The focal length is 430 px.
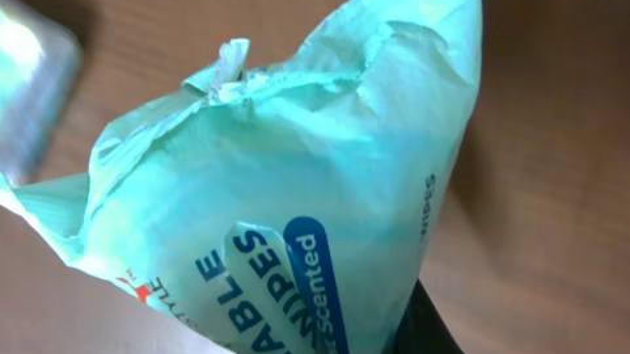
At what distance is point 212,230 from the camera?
0.067 m

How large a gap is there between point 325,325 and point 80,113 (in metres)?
0.171

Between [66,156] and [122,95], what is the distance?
1.58 inches

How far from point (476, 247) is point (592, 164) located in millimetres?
54

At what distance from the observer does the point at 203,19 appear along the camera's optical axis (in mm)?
176

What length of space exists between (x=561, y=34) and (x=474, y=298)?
0.352ft

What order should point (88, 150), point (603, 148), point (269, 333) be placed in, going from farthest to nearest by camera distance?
point (88, 150) > point (603, 148) > point (269, 333)

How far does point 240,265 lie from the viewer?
66mm

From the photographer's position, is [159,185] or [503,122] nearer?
[159,185]

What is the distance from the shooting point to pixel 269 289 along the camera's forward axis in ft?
0.216

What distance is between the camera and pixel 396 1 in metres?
0.081

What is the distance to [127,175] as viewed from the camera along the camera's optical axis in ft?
0.236

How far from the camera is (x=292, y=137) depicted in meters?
0.070

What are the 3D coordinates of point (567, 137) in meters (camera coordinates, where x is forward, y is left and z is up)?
(0.156, -0.096, 0.015)

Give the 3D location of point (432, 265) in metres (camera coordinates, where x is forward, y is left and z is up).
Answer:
(0.172, -0.048, -0.036)

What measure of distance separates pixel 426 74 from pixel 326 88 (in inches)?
0.72

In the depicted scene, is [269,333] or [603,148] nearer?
[269,333]

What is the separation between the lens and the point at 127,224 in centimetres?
7.1

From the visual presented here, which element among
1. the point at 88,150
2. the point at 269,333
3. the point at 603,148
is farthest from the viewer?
the point at 88,150

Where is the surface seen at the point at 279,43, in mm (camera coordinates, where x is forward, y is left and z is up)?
(171, 14, 54)

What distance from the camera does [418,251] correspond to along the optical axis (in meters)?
0.071

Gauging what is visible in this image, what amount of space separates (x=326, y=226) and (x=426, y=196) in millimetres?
18

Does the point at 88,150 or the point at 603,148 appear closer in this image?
the point at 603,148
